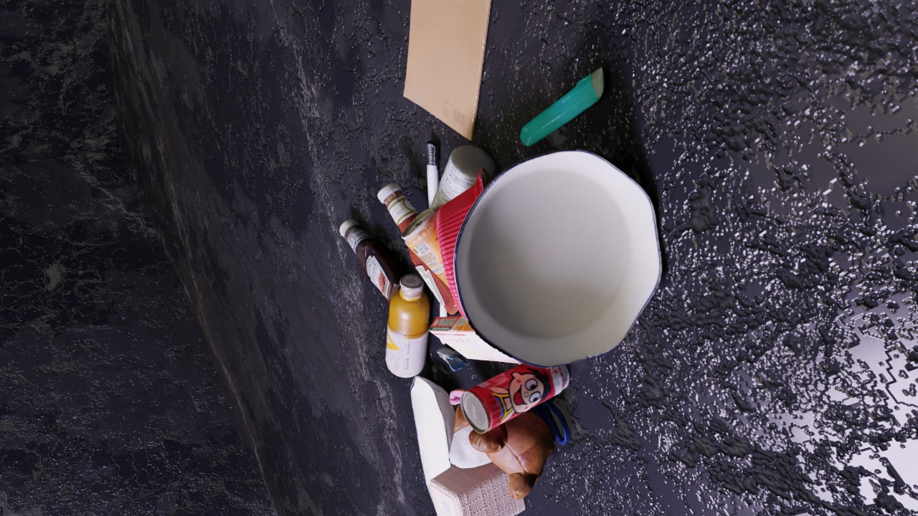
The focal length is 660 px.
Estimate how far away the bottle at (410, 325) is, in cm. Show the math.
Endpoints: (413, 274), (403, 378)
True span: about 16.9 cm
Span in the image = sqrt((413 - 403)^2 + (378 - 274)^2) = 104 px
Depth = focal length * true span / span in the image = 660 * 16.9 / 104 = 107.2 cm
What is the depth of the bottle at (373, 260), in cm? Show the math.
Endpoints: (343, 221), (397, 289)
True span: about 14.8 cm
Span in the image = sqrt((397 - 343)^2 + (289 - 221)^2) = 87 px
Depth = focal length * true span / span in the image = 660 * 14.8 / 87 = 112.3 cm
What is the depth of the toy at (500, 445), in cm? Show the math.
Endpoints: (453, 443), (554, 443)
True span: about 13.6 cm
Span in the image = 554 - 453 = 101 px
Depth = focal length * true span / span in the image = 660 * 13.6 / 101 = 88.9 cm
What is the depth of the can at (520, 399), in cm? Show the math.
Endpoints: (465, 417), (567, 366)
True span: about 13.8 cm
Span in the image = sqrt((567 - 465)^2 + (417 - 366)^2) = 114 px
Depth = focal length * true span / span in the image = 660 * 13.8 / 114 = 79.9 cm
